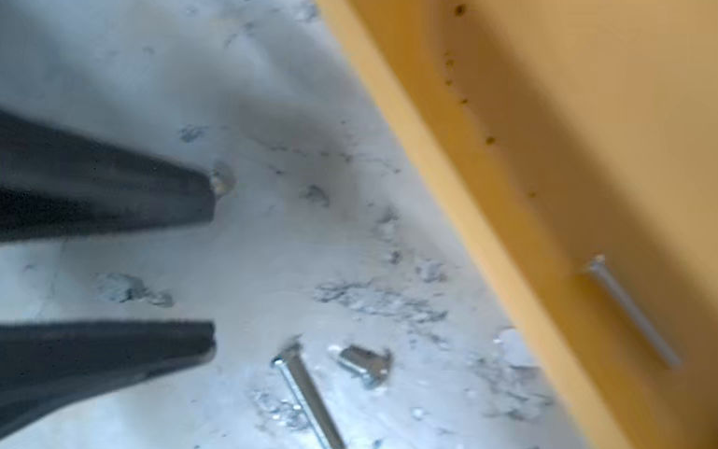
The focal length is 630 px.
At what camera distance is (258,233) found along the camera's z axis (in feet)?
0.623

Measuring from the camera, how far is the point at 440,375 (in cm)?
17.2

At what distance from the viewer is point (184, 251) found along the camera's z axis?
0.640 feet

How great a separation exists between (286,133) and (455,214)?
94 mm

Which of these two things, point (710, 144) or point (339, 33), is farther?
point (710, 144)

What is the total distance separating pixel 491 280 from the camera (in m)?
0.107

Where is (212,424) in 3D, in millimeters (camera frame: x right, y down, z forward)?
(-45, 57, 185)

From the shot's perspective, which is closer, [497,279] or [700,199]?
[497,279]

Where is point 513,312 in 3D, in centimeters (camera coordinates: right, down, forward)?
(2.6, 1.4, 10.5)

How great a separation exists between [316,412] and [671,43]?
130 mm

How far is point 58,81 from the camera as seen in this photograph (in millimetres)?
214

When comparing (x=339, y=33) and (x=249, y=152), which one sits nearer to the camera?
(x=339, y=33)

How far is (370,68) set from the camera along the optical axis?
0.377ft

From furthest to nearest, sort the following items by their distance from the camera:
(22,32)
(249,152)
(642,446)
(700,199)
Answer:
(22,32), (249,152), (700,199), (642,446)

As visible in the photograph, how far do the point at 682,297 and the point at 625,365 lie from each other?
0.068 ft

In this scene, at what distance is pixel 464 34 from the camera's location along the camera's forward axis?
17.8 cm

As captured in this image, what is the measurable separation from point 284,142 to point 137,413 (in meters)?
0.092

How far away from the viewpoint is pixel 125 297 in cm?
19.8

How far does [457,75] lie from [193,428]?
0.124m

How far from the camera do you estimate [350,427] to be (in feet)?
0.576

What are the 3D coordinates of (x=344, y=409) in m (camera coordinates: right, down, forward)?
(-0.004, 0.050, 0.177)

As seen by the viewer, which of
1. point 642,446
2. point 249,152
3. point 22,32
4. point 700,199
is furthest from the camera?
point 22,32

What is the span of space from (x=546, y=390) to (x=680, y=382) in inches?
1.23
